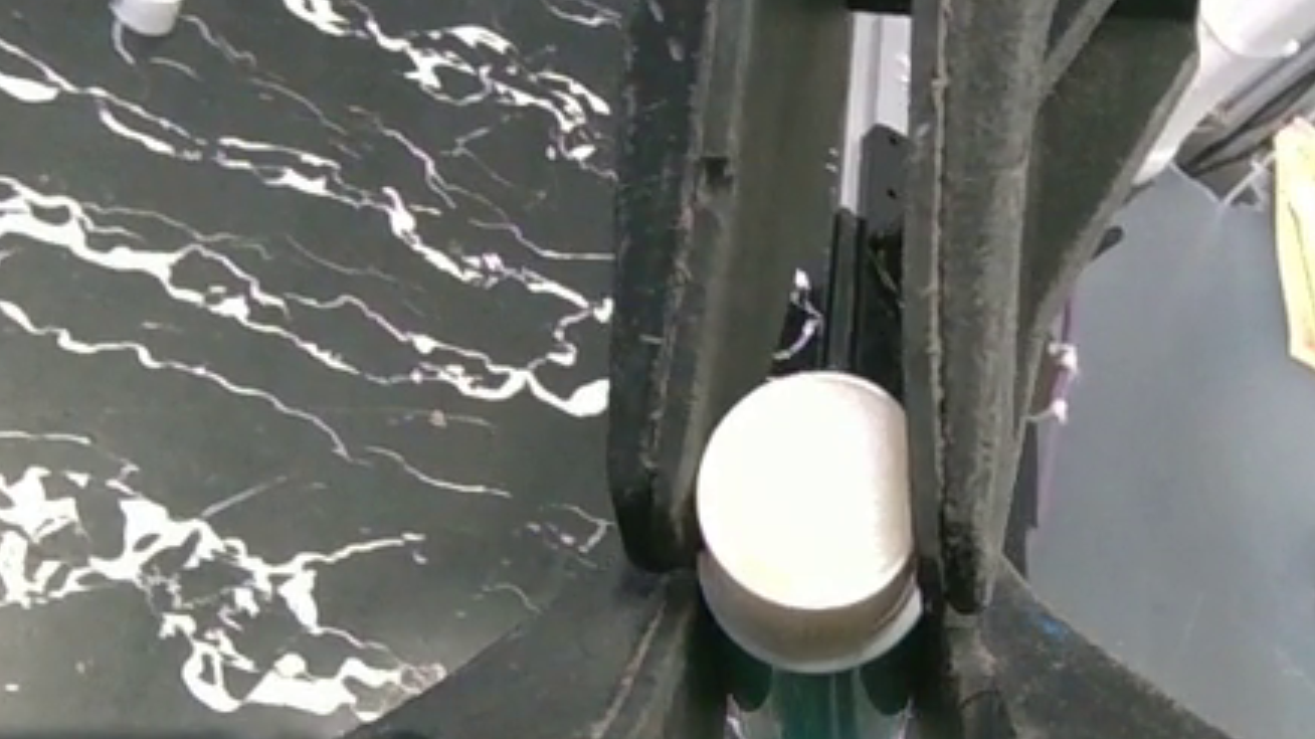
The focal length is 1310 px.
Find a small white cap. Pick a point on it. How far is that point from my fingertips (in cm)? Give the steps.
Where the fingertips would meet: pixel (818, 500), depth ~ 14.9 cm
Small white cap: pixel (812, 601), depth ~ 9.4 cm
Forward = object depth - fingertip depth = 9.4 - 14.9 = -5.5 cm
Right of the fingertips ~ 0.0 cm
Down from the fingertips ~ 0.1 cm
Distance = sqrt(forward**2 + right**2 + down**2) = sqrt((-5.5)**2 + 0.0**2 + 0.1**2) = 5.5 cm
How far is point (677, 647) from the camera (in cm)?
9.8
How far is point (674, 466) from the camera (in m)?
0.10
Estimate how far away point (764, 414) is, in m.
0.10
